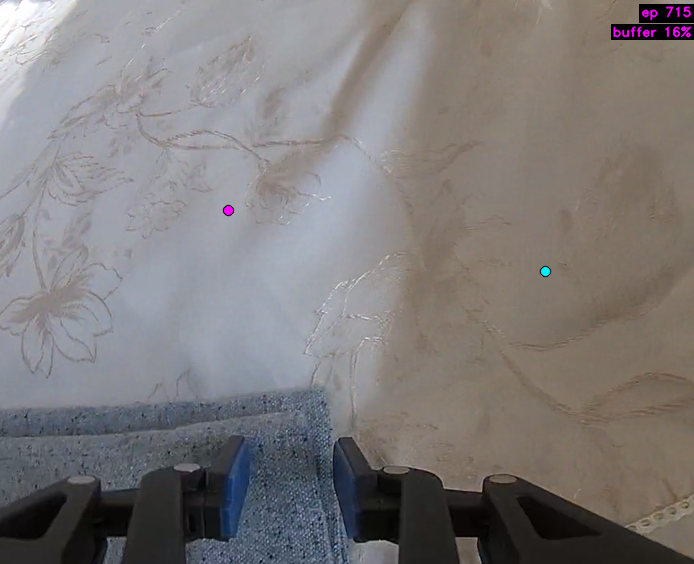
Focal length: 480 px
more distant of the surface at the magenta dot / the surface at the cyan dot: The surface at the magenta dot.
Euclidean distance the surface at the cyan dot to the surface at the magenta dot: 13 centimetres.
